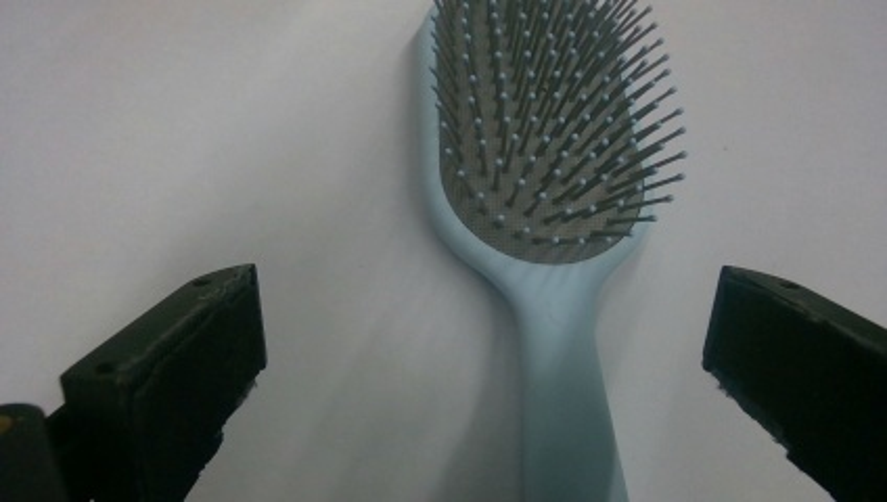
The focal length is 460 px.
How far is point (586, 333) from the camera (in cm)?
12.3
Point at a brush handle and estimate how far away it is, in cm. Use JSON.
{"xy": [572, 454], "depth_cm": 11.2}
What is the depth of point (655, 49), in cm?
18.0
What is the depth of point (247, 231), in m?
0.144
